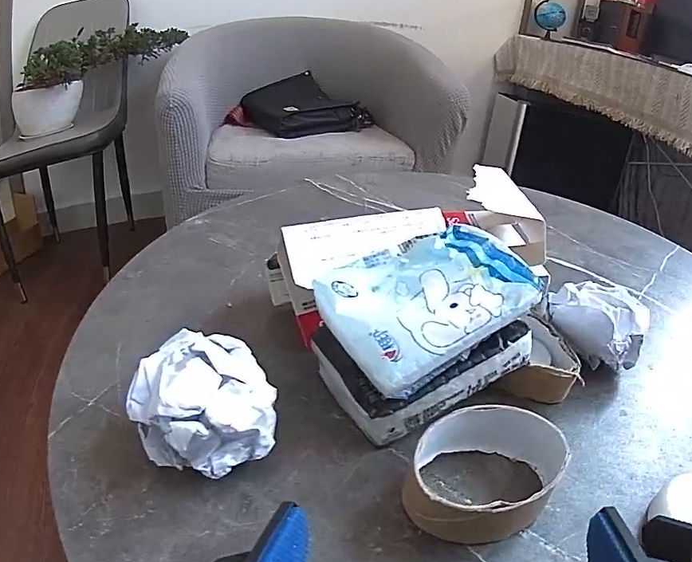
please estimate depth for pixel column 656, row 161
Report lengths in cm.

143.9cm

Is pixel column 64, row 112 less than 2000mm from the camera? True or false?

true

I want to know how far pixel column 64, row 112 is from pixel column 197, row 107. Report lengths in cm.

53.9cm

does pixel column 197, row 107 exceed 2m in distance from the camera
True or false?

false

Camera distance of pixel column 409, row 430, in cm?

17.1cm

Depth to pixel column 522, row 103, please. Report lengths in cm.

145.0cm

